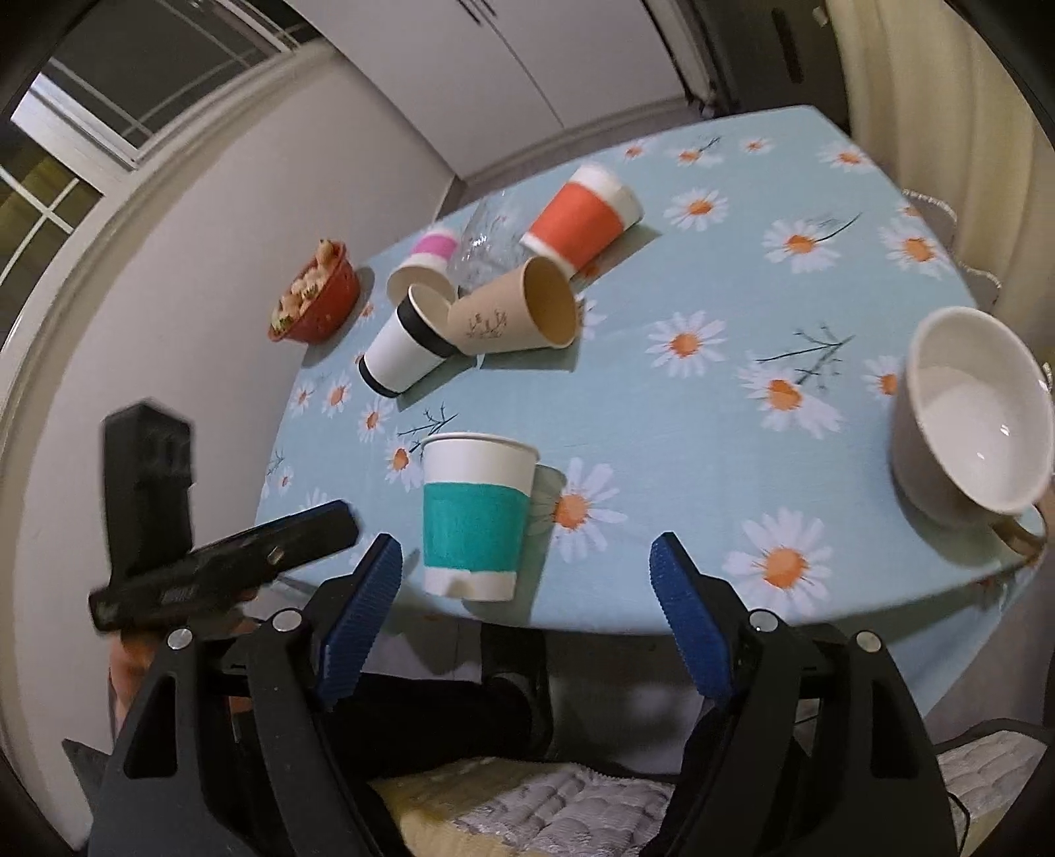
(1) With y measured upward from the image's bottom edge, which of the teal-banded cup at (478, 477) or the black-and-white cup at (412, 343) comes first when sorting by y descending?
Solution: the black-and-white cup
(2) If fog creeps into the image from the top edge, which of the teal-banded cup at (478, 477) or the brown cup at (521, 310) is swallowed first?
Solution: the brown cup
